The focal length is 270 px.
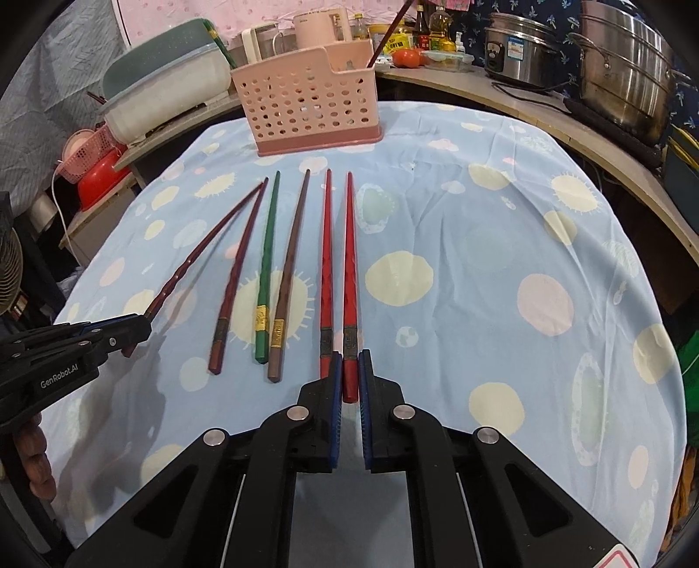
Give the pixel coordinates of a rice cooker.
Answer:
(524, 39)

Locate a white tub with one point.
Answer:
(166, 91)

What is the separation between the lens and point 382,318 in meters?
0.168

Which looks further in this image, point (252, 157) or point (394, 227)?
point (252, 157)

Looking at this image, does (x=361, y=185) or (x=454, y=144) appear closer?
(x=361, y=185)

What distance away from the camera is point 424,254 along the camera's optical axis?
0.194 metres

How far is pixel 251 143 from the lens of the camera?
0.391m

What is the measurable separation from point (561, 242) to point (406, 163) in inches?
7.17

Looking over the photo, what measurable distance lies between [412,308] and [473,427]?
83 mm

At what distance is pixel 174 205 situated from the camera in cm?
30.6

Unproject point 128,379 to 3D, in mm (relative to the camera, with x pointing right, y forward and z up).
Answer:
(-179, 154, -68)

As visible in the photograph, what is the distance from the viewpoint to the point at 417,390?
13.7 cm

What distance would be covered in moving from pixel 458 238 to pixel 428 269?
4.1 centimetres

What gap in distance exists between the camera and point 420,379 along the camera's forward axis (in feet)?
0.463

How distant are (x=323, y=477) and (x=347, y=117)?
37.1 cm

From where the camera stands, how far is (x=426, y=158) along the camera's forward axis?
27.2cm

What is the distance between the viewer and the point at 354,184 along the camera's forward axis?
26.1 centimetres

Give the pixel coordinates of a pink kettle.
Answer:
(318,22)

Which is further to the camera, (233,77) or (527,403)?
(233,77)

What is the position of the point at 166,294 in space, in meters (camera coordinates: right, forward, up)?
(-0.150, 0.182, 0.000)
